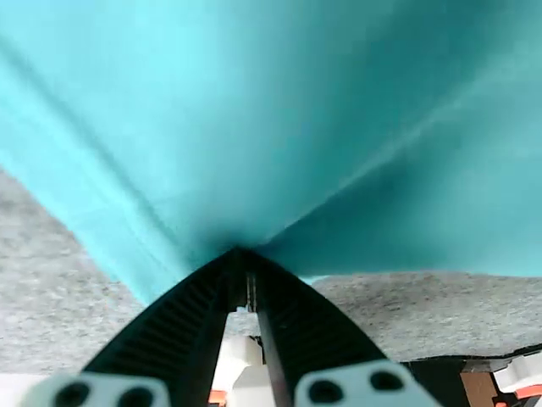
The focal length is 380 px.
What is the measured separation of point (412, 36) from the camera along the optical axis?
0.08 meters

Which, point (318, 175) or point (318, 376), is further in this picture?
point (318, 175)

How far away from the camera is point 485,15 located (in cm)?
7.5

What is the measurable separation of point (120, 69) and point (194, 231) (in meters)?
0.06

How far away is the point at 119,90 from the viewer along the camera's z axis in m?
0.08

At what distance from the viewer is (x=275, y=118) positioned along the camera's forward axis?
0.09 metres

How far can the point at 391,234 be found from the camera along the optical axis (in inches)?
5.23

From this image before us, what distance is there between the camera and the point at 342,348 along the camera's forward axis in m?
0.09

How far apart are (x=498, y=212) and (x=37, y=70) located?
0.14 metres

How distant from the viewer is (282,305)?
0.334 feet

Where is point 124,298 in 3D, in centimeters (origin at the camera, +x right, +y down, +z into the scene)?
(-5.4, 4.0, 15.4)

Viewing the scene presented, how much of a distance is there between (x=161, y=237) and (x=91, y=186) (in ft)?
0.10

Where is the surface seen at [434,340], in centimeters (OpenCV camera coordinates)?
(10.0, 8.2, 22.5)

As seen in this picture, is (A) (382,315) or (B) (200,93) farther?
(A) (382,315)

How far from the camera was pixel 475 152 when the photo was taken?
106 mm

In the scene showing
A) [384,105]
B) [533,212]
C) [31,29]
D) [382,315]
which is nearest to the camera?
[31,29]

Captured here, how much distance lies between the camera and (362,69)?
0.271 feet

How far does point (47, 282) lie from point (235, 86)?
0.11 meters

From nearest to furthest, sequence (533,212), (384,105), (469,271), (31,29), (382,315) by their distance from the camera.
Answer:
(31,29)
(384,105)
(533,212)
(469,271)
(382,315)

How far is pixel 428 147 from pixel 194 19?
68mm

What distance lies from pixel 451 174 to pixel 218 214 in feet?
0.23

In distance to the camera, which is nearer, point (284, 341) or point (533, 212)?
point (284, 341)

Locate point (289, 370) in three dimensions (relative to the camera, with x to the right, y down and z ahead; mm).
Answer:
(6, 36, 81)
